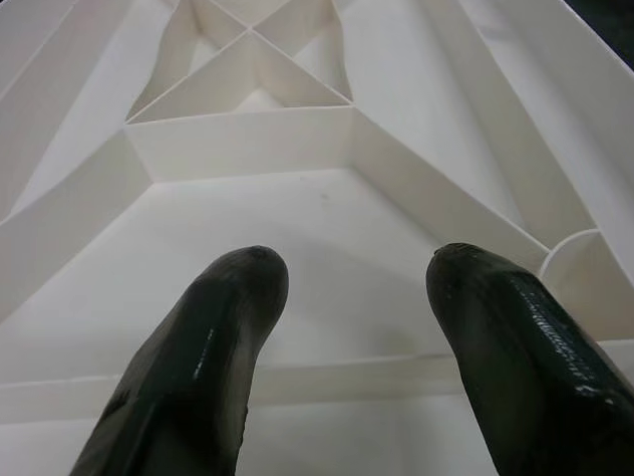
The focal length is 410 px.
[INFO] sensor-to-point at (374, 381) distance (mm): 101
[INFO] camera range gap the point at (48, 92) over the point at (67, 261) (mm): 43
[INFO] range to the point at (594, 164) (mm): 151
[INFO] depth to the point at (16, 226) (mm): 130
[INFO] closer to camera (the point at (388, 457) vs the point at (331, 264)): point at (388, 457)
[INFO] real distance the point at (594, 164) to the point at (388, 457) (mm): 131
